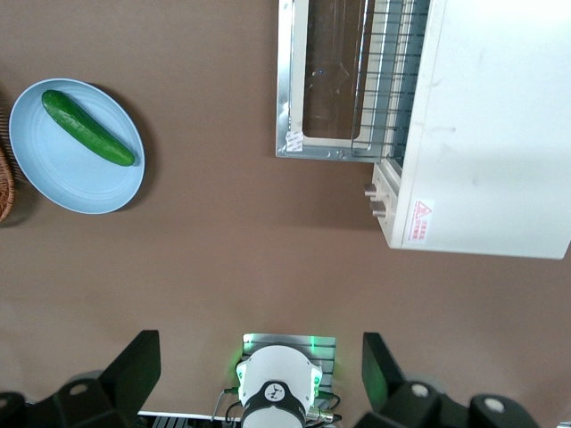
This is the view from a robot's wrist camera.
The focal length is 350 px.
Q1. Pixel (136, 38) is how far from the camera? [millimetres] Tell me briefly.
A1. Measured from the camera, pixel (136, 38) is 515 mm away.

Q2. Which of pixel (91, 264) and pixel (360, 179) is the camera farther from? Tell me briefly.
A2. Between pixel (360, 179) and pixel (91, 264), the one that lies farther from the camera is pixel (91, 264).

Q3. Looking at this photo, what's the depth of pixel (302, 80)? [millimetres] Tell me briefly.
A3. Pixel (302, 80) sits 497 mm from the camera.

